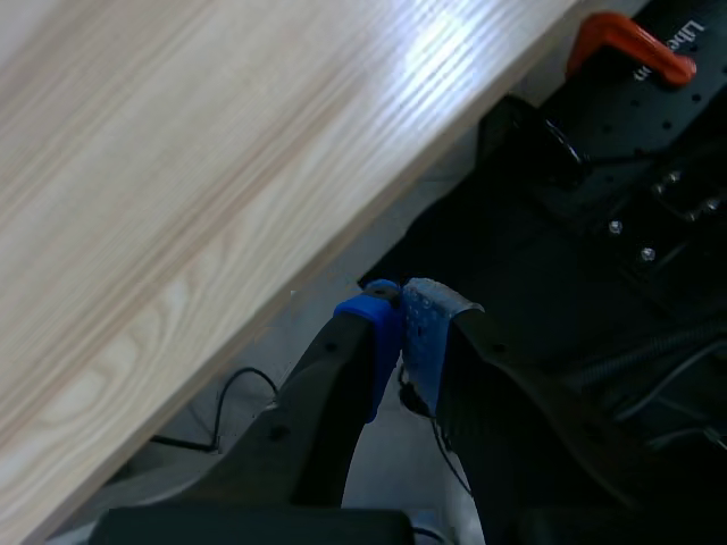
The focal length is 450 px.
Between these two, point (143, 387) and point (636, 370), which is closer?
point (143, 387)

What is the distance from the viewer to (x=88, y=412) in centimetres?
19.3

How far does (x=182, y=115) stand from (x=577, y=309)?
1.003ft

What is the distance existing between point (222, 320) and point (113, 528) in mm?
141

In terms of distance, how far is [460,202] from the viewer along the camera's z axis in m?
0.39

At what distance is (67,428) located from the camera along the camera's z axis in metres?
0.19

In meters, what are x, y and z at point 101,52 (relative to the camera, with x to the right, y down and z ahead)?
(-0.130, -0.112, 0.217)

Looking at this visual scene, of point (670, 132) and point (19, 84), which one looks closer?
point (19, 84)

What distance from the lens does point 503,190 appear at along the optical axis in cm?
37.8

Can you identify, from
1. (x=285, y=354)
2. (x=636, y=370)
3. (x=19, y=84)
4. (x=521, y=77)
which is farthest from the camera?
(x=285, y=354)

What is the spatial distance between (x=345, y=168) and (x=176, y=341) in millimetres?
100

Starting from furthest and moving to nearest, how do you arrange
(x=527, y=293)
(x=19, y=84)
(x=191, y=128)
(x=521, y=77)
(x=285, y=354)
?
(x=285, y=354) > (x=527, y=293) > (x=19, y=84) > (x=191, y=128) > (x=521, y=77)

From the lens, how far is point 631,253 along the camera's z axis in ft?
1.11

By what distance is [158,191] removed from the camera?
0.647 ft

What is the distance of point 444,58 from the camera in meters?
0.17

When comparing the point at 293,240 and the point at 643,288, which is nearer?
the point at 293,240

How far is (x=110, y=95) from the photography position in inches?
8.34

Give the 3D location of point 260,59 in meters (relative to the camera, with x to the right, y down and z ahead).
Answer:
(-0.046, -0.096, 0.192)

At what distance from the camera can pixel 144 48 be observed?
21.0 cm

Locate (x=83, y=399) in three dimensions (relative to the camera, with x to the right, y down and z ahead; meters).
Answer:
(-0.125, 0.052, 0.194)

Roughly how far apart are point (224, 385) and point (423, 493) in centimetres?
52.6

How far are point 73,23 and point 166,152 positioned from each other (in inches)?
3.86

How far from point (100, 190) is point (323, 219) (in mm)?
113
